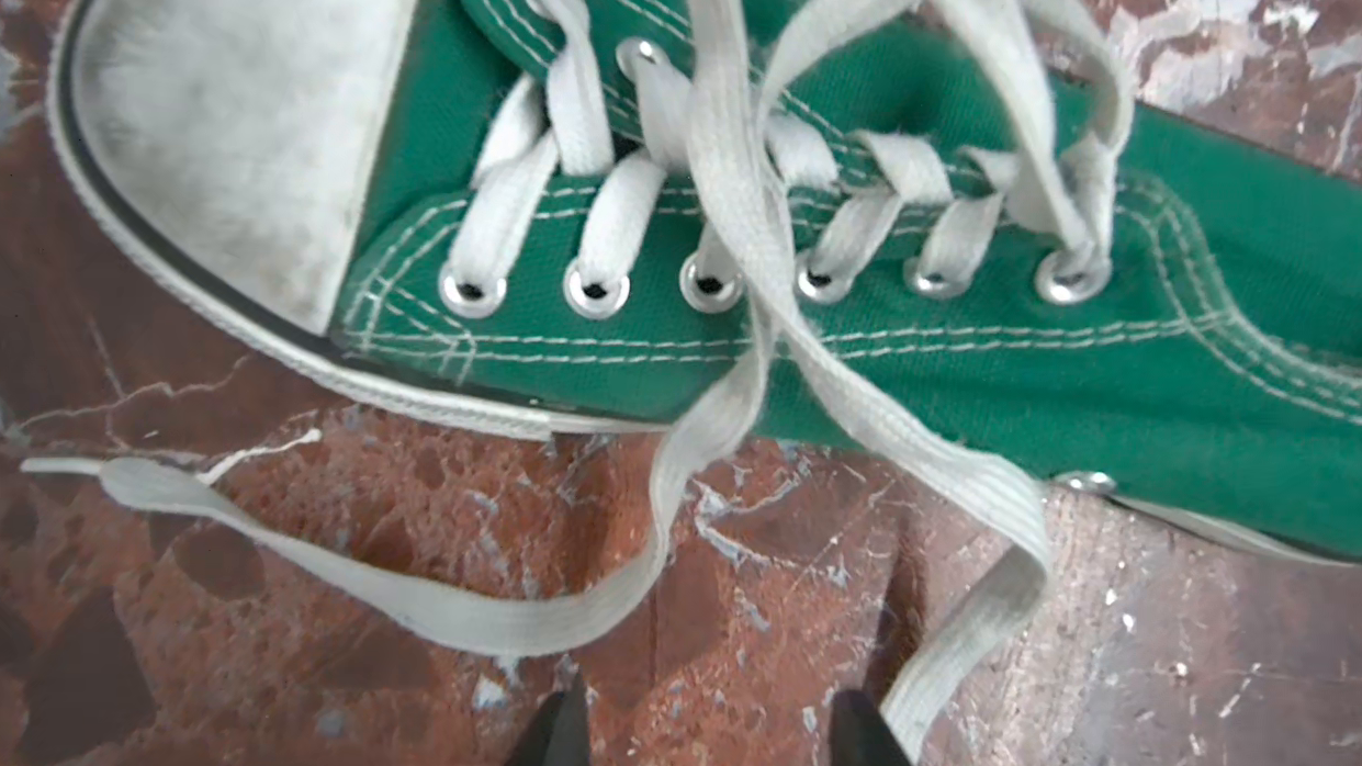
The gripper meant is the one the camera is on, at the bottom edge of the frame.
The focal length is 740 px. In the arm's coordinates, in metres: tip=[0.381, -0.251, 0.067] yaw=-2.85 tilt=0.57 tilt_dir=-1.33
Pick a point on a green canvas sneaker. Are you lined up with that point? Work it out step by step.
Green canvas sneaker: pixel (564, 173)
Spot straight below the gripper: (695, 610)
Error right in the picture ≈ -0.020 m
Error up in the picture ≈ 0.072 m
Picture right, in the arm's axes = (cos(yaw), sin(yaw)) = (cos(-2.85), sin(-2.85)) = (-0.958, -0.287)
Picture up, in the arm's axes = (-sin(yaw), cos(yaw)) = (0.287, -0.958)
Move = error right · picture right + error up · picture up = -0.020 · (-0.958, -0.287) + 0.072 · (0.287, -0.958) = (0.040, -0.063) m
Target = tip + move = (0.381, -0.251) + (0.040, -0.063) = (0.421, -0.314) m
Distance to move = √(0.040² + (-0.063)²) = 0.075 m
Lined up (within 0.02 m)? 0.075 ≥ 0.02, so no
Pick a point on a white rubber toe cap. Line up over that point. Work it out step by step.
White rubber toe cap: pixel (235, 51)
Spot straight below the gripper: (695, 610)
Error right in the picture ≈ -0.068 m
Error up in the picture ≈ 0.088 m
Picture right, in the arm's axes = (cos(yaw), sin(yaw)) = (cos(-2.85), sin(-2.85)) = (-0.958, -0.287)
Picture up, in the arm's axes = (-sin(yaw), cos(yaw)) = (0.287, -0.958)
Move = error right · picture right + error up · picture up = -0.068 · (-0.958, -0.287) + 0.088 · (0.287, -0.958) = (0.090, -0.065) m
Target = tip + move = (0.381, -0.251) + (0.090, -0.065) = (0.471, -0.316) m
Distance to move = √(0.090² + (-0.065)²) = 0.111 m
Already lined up (within 0.02 m)? 0.111 ≥ 0.02, so no
